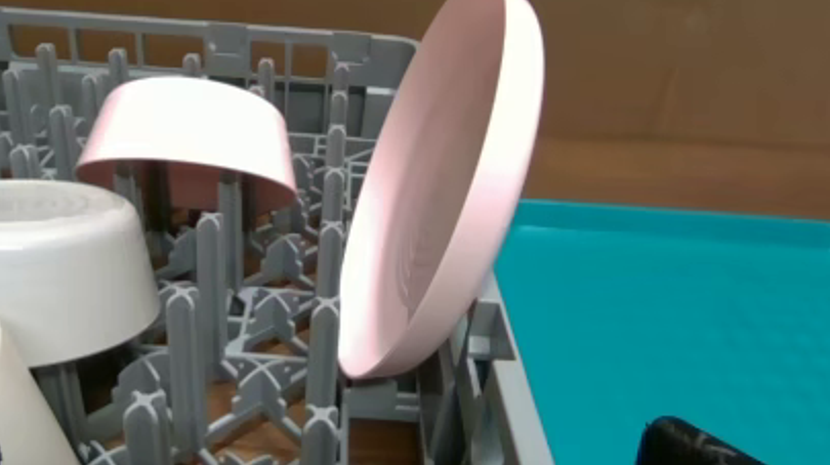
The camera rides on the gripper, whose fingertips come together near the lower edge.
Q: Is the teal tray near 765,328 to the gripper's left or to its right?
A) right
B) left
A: A
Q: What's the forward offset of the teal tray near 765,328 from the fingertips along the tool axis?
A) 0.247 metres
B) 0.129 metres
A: A
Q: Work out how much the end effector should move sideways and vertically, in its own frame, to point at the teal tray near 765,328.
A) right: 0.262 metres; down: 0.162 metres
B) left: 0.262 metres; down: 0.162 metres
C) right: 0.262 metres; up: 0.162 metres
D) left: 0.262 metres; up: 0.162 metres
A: A
